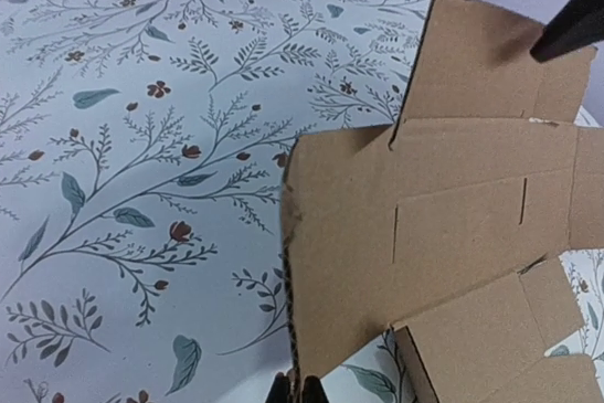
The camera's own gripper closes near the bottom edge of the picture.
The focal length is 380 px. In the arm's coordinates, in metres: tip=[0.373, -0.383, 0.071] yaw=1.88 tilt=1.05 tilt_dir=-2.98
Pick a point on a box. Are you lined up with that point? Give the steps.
Box: at (427, 224)
Going straight down, the gripper lands at: (297, 394)
Gap right in the picture ≈ 0.070 m
Gap up in the picture ≈ 0.078 m
Picture right, in the arm's axes = (cos(yaw), sin(yaw)) = (cos(1.88), sin(1.88)) = (-0.304, 0.953)
Picture up, in the arm's axes = (-sin(yaw), cos(yaw)) = (-0.953, -0.304)
Move = gap right · picture right + gap up · picture up = 0.070 · (-0.304, 0.953) + 0.078 · (-0.953, -0.304) = (-0.096, 0.043) m
New position = tip + move = (0.373, -0.383) + (-0.096, 0.043) = (0.277, -0.340) m
Distance to move = √((-0.096)² + 0.043²) = 0.105 m
Lined up (within 0.02 m)? 0.105 ≥ 0.02, so no
